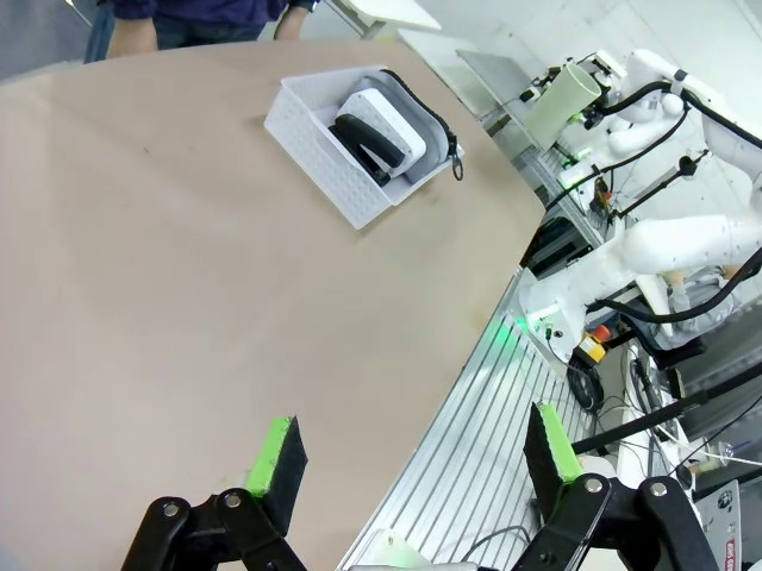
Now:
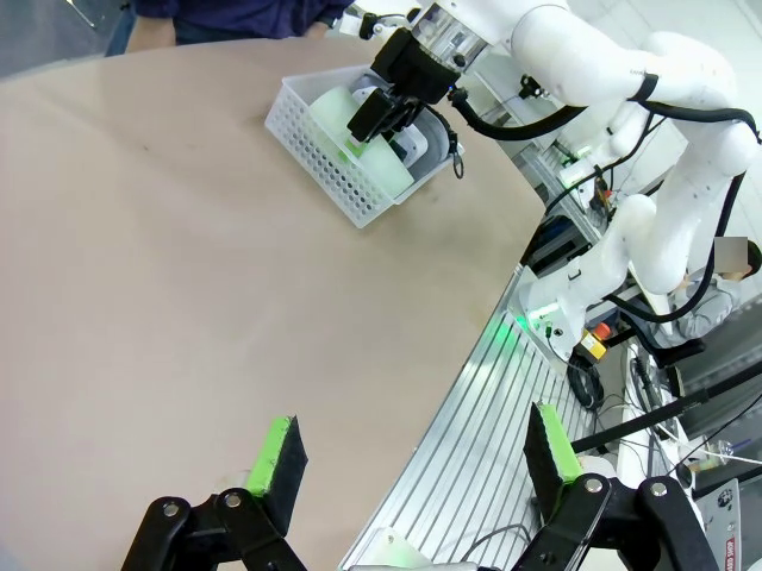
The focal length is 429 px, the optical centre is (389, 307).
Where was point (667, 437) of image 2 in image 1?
[667, 438]
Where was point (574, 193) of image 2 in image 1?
[574, 194]
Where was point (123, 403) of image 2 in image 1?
[122, 404]
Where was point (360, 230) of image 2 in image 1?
[358, 230]
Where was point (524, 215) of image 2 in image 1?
[524, 217]
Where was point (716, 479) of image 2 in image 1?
[716, 481]
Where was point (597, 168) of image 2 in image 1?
[595, 169]
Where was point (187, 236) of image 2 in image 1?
[187, 237]
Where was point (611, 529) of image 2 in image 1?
on the gripper
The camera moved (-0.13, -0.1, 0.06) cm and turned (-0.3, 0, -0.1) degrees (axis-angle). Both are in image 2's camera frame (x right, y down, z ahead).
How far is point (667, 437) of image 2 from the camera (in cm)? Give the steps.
In image 1: (667, 438)
Lens distortion: too large to triangulate
Estimated depth ~ 108.1 cm
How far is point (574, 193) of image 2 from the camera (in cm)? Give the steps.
In image 1: (574, 194)
Lens distortion: too large to triangulate
Estimated depth ~ 218.7 cm
